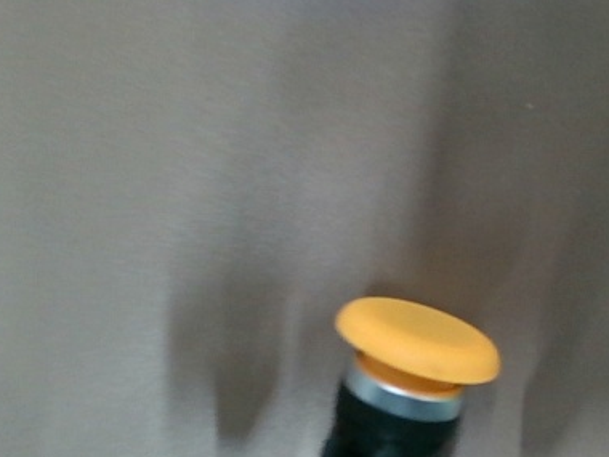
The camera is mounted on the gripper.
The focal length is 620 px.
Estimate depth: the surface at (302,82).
16.0 centimetres
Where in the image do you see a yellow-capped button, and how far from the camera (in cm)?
(388,441), 13.4 centimetres
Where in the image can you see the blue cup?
The camera can't see the blue cup from here.
